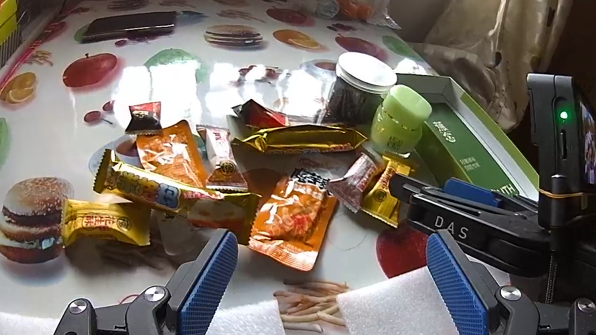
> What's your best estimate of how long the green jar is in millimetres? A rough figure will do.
around 71 mm
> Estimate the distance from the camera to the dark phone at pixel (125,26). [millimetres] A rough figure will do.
around 350 mm
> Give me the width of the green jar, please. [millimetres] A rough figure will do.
around 50 mm
